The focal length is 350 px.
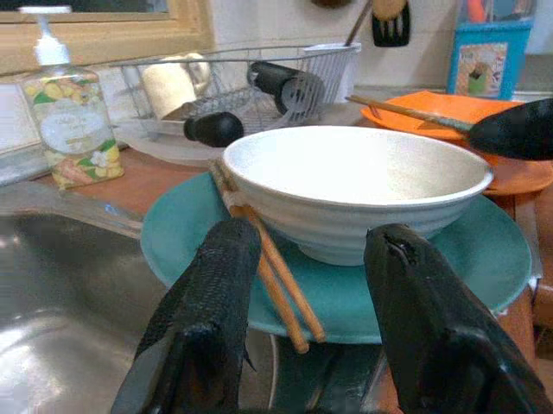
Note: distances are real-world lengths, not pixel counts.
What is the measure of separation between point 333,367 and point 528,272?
106 mm

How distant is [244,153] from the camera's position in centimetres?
24.8

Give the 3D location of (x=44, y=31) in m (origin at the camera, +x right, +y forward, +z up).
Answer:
(-0.239, 0.355, 0.180)

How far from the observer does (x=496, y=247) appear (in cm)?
20.2

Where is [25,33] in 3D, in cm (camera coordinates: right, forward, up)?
(-33.4, 46.0, 23.0)

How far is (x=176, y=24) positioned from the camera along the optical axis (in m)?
0.685

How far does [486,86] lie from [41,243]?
25.68 inches

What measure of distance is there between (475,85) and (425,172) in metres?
0.417

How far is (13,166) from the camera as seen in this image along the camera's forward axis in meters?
0.424

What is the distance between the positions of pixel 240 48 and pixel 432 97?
1.589ft

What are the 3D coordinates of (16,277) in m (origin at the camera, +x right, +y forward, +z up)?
(-0.273, 0.362, -0.074)

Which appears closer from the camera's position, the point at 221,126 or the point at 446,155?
the point at 446,155

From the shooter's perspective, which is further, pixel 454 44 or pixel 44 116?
pixel 454 44

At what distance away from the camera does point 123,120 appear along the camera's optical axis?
0.552 m

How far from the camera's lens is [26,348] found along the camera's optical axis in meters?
0.374

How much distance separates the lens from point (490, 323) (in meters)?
0.062

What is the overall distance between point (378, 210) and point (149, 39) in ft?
1.921

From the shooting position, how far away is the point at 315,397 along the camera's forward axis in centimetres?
15.5

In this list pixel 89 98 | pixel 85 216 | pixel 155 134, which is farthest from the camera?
pixel 155 134

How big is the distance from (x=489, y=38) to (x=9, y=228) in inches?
26.79

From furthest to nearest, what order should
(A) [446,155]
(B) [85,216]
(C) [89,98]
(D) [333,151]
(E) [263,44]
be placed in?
1. (E) [263,44]
2. (C) [89,98]
3. (B) [85,216]
4. (D) [333,151]
5. (A) [446,155]

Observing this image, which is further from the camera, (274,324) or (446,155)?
(446,155)

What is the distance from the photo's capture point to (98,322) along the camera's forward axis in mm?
382
